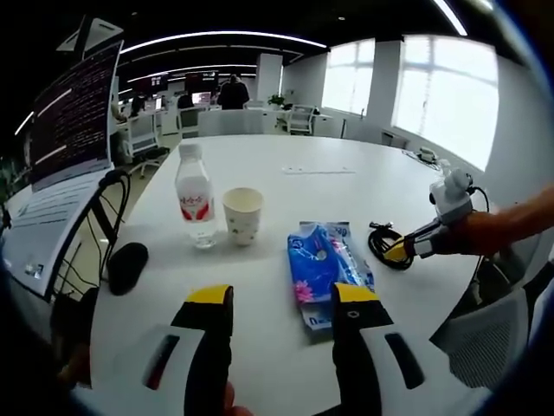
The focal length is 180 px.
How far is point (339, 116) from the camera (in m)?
3.544
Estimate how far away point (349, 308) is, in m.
0.075
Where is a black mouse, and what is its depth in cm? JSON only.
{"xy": [135, 260], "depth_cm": 21.6}
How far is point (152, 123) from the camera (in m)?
1.997
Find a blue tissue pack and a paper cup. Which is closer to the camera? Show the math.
Blue tissue pack: at (324, 259), depth ~ 25.9 cm
Paper cup: at (243, 203), depth ~ 31.2 cm
Compare the depths: 25.9 < 31.2
Closer: blue tissue pack
